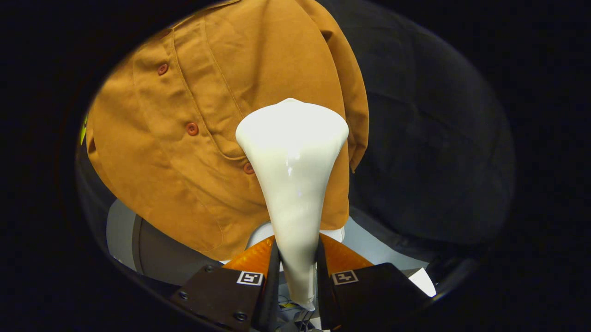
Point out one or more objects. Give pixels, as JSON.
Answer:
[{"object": "steamer", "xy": [293, 156]}, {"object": "shirt", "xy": [194, 138]}, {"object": "dark booth wall", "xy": [425, 152]}]

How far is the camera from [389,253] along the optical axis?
0.646 m
